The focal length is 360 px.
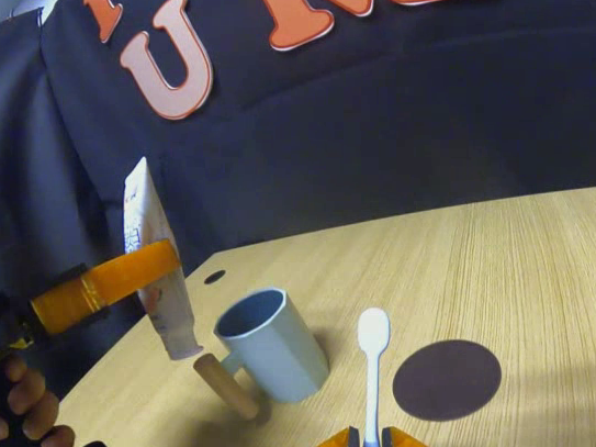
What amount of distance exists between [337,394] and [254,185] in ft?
1.87

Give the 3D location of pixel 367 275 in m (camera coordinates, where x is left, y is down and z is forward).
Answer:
(-0.088, 0.075, 0.439)

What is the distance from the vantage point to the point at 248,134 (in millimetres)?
681

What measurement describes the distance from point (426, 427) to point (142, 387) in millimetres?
386

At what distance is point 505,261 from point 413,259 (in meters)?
0.12

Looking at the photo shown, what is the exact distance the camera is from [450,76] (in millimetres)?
436

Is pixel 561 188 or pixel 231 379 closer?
pixel 231 379

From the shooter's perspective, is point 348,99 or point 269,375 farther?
point 348,99

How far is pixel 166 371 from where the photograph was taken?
0.41m

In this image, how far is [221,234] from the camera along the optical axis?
902 millimetres

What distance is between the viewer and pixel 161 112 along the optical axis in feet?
2.49

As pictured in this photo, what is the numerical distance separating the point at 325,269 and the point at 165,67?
62.4 cm

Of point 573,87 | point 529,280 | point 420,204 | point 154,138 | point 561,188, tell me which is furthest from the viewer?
point 154,138

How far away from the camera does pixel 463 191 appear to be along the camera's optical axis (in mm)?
536

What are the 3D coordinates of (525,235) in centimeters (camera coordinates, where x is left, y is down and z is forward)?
(-27.5, 0.7, 36.5)

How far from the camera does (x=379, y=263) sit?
45.7cm

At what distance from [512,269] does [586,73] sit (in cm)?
34.6

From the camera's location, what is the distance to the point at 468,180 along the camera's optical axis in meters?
0.52

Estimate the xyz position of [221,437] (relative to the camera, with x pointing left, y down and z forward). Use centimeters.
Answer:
(8.1, 21.2, 25.8)

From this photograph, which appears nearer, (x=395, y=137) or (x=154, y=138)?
(x=395, y=137)

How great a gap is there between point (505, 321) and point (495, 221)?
0.771 feet

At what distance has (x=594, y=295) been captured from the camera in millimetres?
218

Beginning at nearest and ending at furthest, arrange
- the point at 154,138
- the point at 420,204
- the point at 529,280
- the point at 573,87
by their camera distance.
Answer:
the point at 529,280 → the point at 573,87 → the point at 420,204 → the point at 154,138
